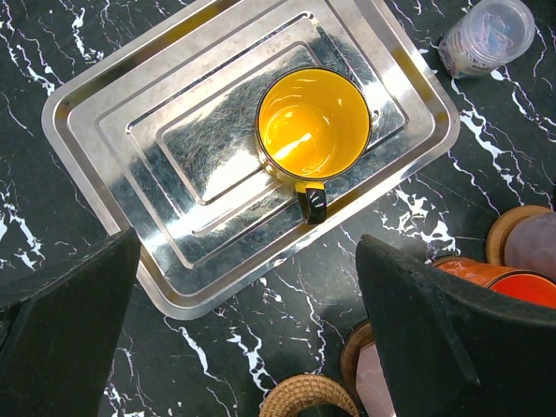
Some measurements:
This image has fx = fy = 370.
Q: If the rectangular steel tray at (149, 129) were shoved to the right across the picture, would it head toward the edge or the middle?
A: the middle
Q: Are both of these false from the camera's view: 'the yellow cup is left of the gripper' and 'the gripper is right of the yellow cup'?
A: yes
